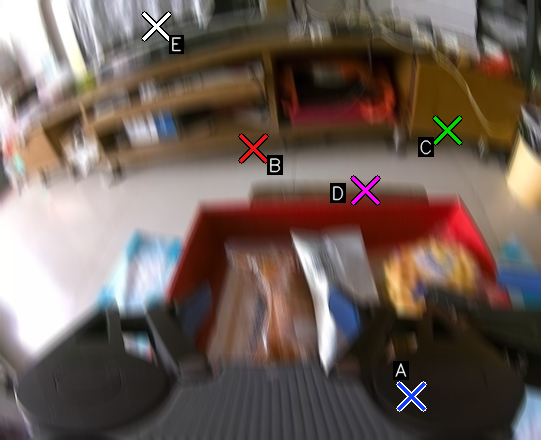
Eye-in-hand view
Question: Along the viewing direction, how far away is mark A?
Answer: 43 mm.

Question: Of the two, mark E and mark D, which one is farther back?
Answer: Mark E.

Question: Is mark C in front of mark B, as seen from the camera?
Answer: Yes.

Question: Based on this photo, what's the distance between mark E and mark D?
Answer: 876 mm.

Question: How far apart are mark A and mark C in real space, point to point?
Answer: 825 mm.

